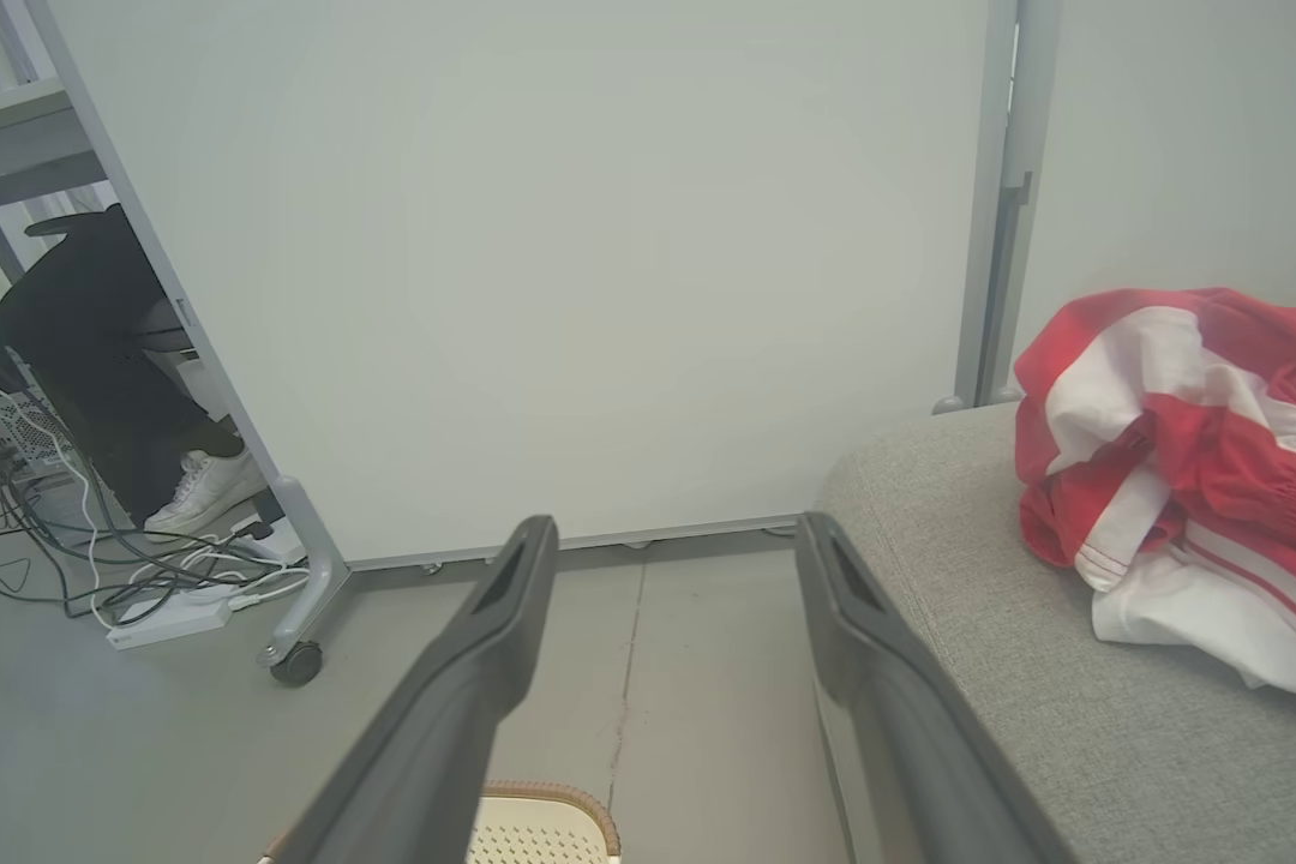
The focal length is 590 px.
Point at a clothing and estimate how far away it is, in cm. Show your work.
Pixel: (1227, 499)
Opposite edges: (1227, 289), (1227, 661)
Span in the image = 661 - 289 = 372 px
True span ≈ 16.0 cm
Distance from the camera = focal length * true span / span in the image = 590 * 16.0 / 372 = 25.4 cm
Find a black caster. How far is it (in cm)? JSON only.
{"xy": [299, 667], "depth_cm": 83.9}
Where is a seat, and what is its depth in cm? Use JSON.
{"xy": [1183, 766], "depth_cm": 22.5}
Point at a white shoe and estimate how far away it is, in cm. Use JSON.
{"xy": [223, 481], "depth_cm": 136.1}
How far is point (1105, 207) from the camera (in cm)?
68.1
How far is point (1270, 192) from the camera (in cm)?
66.0
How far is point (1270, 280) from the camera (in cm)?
71.4
